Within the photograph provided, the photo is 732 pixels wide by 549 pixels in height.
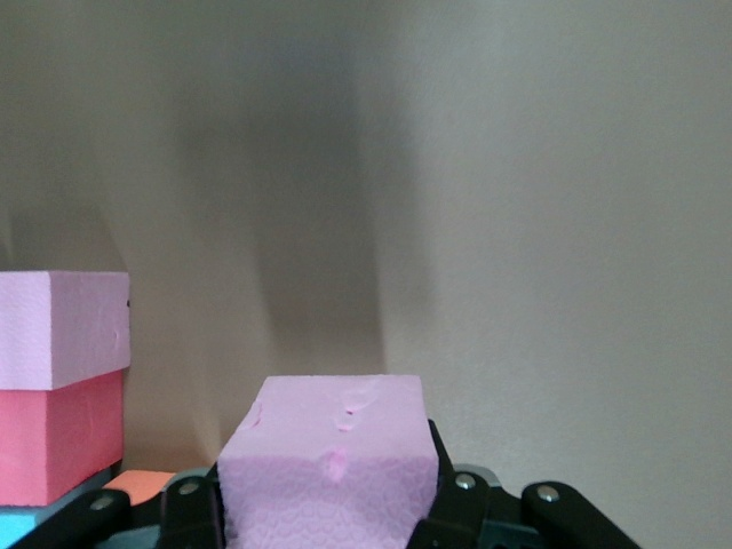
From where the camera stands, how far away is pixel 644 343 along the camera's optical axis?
25.4 centimetres

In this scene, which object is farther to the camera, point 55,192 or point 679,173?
point 55,192

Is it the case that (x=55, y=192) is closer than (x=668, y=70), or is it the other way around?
(x=668, y=70)

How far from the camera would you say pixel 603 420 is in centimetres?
25.7

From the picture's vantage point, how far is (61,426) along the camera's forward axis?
22.8 cm

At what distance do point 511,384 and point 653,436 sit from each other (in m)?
0.086

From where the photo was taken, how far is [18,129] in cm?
28.3

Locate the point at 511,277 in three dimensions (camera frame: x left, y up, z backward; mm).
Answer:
(-84, -1, -259)

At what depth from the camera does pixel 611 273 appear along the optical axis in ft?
0.837

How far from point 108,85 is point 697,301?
380 millimetres

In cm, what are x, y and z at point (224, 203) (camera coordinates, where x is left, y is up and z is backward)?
(8.9, 4.5, -27.2)

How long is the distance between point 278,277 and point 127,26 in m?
0.186

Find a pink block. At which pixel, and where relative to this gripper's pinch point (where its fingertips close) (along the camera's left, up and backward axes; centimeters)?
(329, 472), offset (-0.1, 1.0, 5.3)

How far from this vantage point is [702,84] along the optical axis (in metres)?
0.250

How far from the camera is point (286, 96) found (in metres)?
0.269

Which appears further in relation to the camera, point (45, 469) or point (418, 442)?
point (45, 469)

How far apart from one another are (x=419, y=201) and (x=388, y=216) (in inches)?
0.80

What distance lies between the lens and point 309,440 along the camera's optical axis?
0.118 meters
